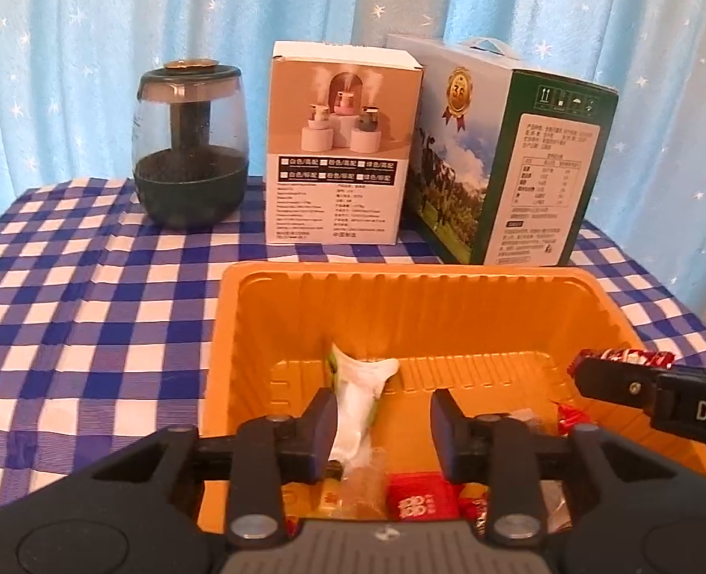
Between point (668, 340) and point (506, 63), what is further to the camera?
point (668, 340)

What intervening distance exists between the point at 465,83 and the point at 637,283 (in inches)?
11.98

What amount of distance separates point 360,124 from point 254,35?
36.4 centimetres

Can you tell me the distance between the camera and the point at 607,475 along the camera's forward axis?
0.067 meters

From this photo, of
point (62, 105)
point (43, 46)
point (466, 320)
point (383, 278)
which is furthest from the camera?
point (62, 105)

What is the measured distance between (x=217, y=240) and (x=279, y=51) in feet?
0.633

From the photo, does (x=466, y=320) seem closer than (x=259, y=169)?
Yes

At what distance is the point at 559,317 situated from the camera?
323 mm

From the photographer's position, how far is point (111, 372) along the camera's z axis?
0.924 ft

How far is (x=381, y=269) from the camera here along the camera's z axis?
0.293 metres

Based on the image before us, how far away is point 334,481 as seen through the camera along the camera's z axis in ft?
0.714

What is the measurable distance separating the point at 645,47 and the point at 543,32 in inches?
8.39

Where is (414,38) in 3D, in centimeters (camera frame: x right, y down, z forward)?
(6.7, -29.2, 46.5)

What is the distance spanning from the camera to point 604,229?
756 mm

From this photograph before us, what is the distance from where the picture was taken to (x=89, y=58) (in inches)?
23.99

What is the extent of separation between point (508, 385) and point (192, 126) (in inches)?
14.82

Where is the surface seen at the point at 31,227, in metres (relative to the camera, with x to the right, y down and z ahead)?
(-0.381, -0.069, 0.426)

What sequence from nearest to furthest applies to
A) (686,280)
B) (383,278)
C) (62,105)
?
(383,278), (62,105), (686,280)

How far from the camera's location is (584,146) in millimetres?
351

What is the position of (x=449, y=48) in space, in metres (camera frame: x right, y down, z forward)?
(0.089, -0.229, 0.380)

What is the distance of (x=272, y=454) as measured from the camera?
0.272ft

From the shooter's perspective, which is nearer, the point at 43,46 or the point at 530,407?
the point at 530,407

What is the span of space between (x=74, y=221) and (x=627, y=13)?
87.7 centimetres
